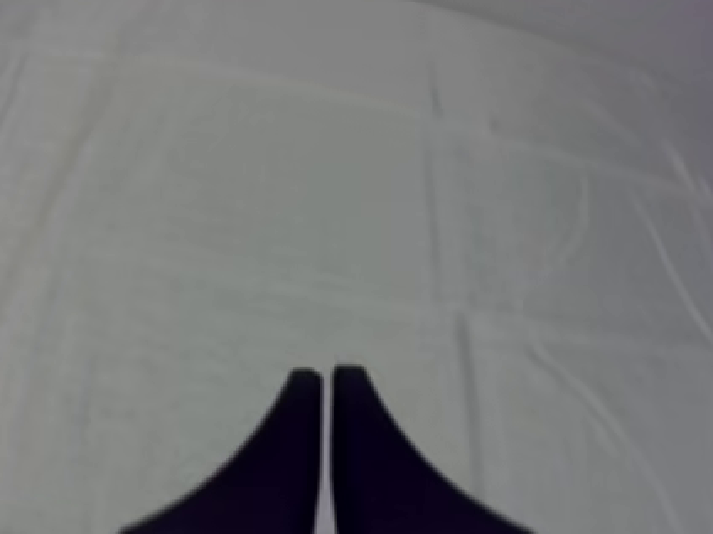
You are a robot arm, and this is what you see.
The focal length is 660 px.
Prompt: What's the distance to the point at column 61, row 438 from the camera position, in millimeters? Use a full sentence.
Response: From where the picture was taken, the point at column 61, row 438 is about 254 mm away.

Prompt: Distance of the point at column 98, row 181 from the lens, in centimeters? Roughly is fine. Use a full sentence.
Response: The z-distance from the camera to the point at column 98, row 181 is 36 cm.

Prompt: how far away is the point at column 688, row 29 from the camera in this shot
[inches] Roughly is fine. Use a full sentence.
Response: The point at column 688, row 29 lies at roughly 24 in from the camera.

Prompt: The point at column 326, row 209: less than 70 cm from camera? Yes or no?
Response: yes

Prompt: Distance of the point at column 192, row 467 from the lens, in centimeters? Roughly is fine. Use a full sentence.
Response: The point at column 192, row 467 lies at roughly 26 cm from the camera.

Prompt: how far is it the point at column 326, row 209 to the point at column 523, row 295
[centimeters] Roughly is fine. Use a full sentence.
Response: In the real scene, the point at column 326, row 209 and the point at column 523, row 295 are separated by 13 cm, point to point.

